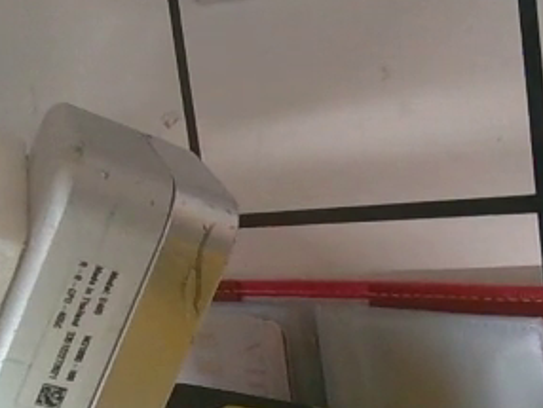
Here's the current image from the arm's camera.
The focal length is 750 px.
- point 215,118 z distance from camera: 21 centimetres
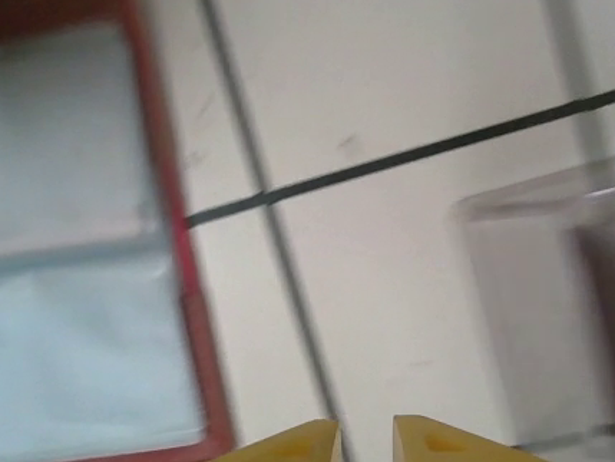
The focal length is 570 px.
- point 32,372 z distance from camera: 19 centimetres
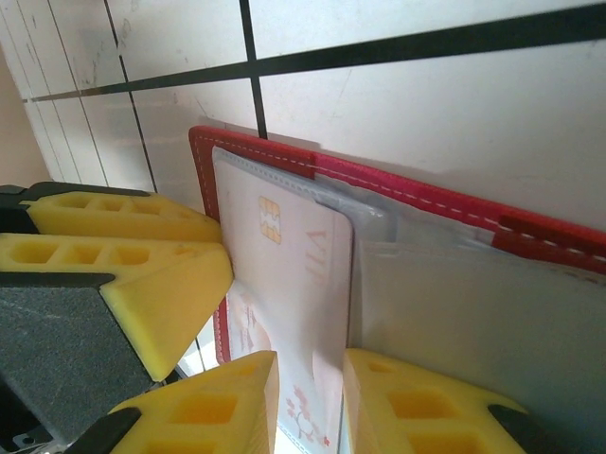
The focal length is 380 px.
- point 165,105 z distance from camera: 14 centimetres
